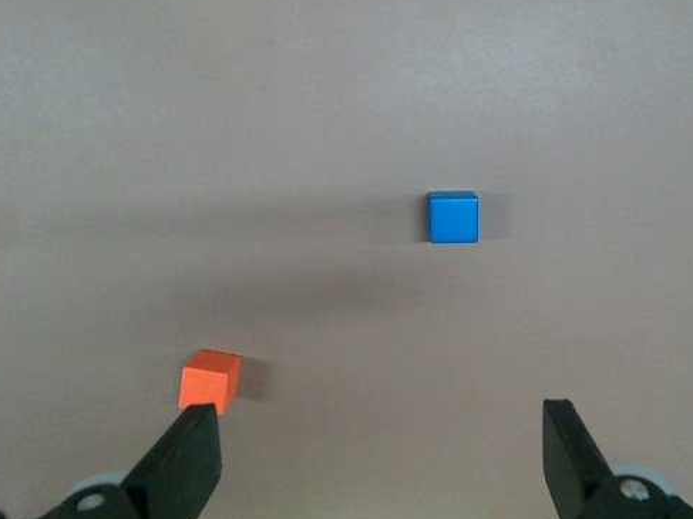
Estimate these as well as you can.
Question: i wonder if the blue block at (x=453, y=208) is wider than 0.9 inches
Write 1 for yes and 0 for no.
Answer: 1

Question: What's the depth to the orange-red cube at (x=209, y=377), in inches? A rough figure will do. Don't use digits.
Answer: twenty-three inches

